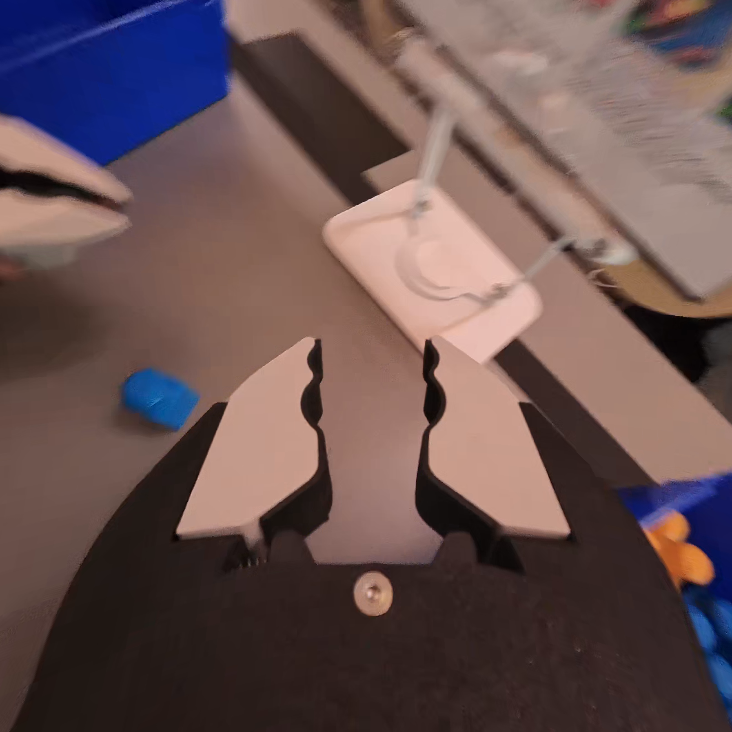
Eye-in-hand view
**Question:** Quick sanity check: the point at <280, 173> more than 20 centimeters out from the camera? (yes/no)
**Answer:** yes

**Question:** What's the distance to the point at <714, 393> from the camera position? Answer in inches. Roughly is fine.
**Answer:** The camera is separated from the point at <714, 393> by 52 inches.

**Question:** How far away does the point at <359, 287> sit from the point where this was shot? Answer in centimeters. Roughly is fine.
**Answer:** Along the camera's viewing axis, the point at <359, 287> is 35 centimeters out.

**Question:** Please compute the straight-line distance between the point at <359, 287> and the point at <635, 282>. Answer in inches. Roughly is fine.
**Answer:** From the point at <359, 287> to the point at <635, 282> it is 9 inches.

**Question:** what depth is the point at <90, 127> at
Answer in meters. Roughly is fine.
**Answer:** The point at <90, 127> is at a depth of 0.30 meters.

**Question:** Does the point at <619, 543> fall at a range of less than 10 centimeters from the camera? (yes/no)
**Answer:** yes

